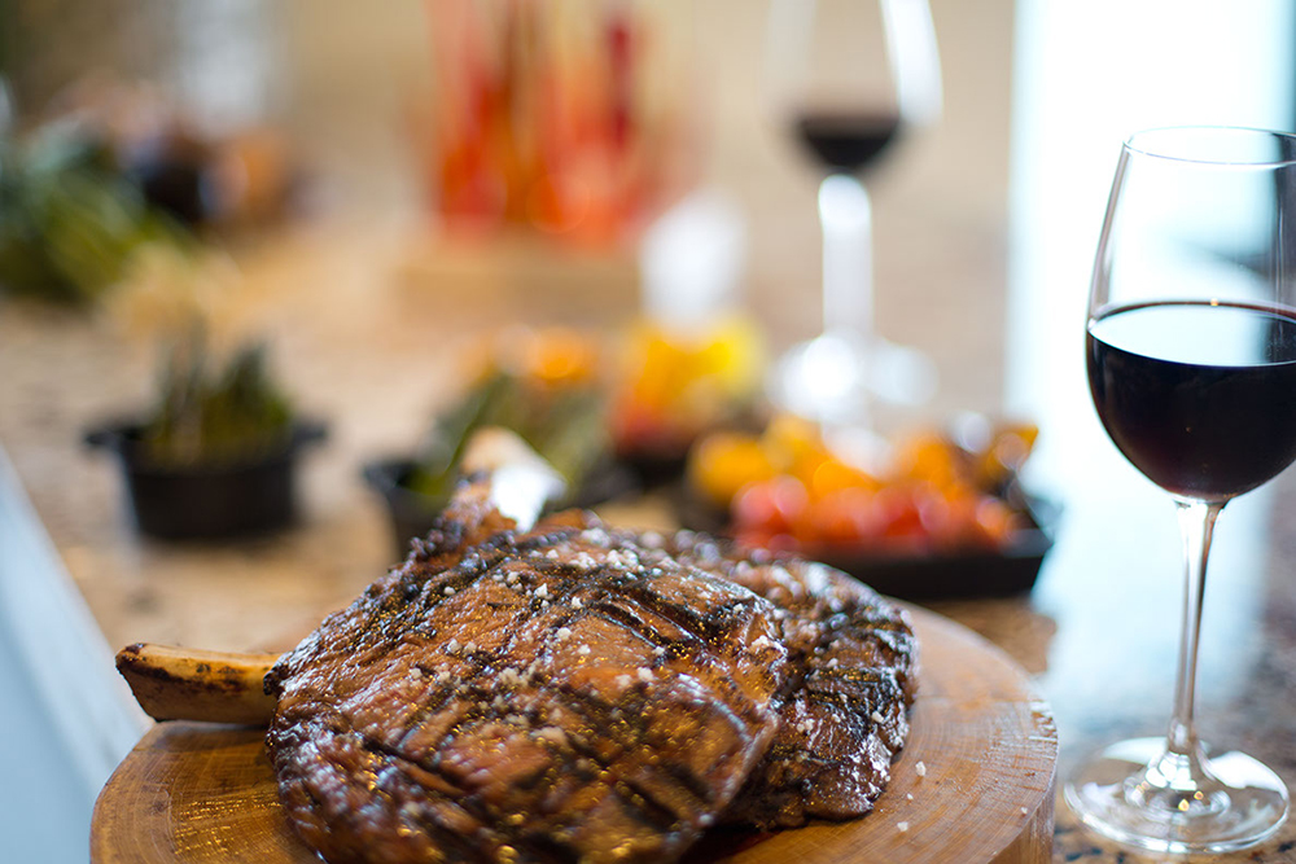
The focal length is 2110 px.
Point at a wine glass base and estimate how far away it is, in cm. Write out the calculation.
Location: (1178, 806)
Edge pixels: (1064, 790), (1284, 811)
Apparent size = √((1284 − 1064)² + (811 − 790)²) = 221 px
Real size ≈ 7.5 cm
Depth = focal length × real size ÷ apparent size = 2110 × 7.5 ÷ 221 = 71.6 cm
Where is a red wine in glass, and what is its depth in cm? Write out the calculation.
Location: (846, 137)
Edge pixels: (798, 136), (897, 135)
Apparent size = √((897 − 798)² + (136 − 135)²) = 99 px
Real size ≈ 5.6 cm
Depth = focal length × real size ÷ apparent size = 2110 × 5.6 ÷ 99 = 119.4 cm
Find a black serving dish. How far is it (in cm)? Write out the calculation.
Location: (429, 508)
Edge pixels: (382, 500), (636, 487)
Apparent size = √((636 − 382)² + (500 − 487)²) = 254 px
Real size ≈ 11.5 cm
Depth = focal length × real size ÷ apparent size = 2110 × 11.5 ÷ 254 = 95.5 cm
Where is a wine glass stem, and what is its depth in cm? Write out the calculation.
Location: (1189, 640)
Edge pixels: (1178, 785), (1199, 503)
Apparent size = √((1199 − 1178)² + (785 − 503)²) = 283 px
Real size ≈ 9.4 cm
Depth = focal length × real size ÷ apparent size = 2110 × 9.4 ÷ 283 = 70.1 cm
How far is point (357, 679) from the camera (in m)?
0.635
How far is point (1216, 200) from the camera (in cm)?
65.8
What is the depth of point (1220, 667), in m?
0.834
